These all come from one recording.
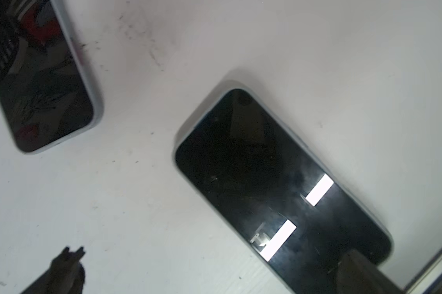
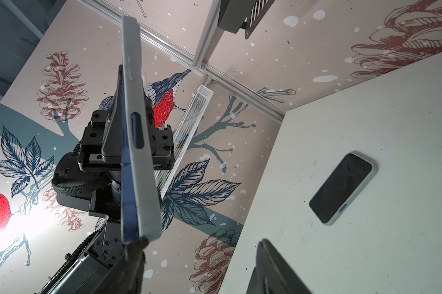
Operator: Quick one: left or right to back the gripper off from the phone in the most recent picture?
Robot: left
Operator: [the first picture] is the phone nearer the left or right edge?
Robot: left
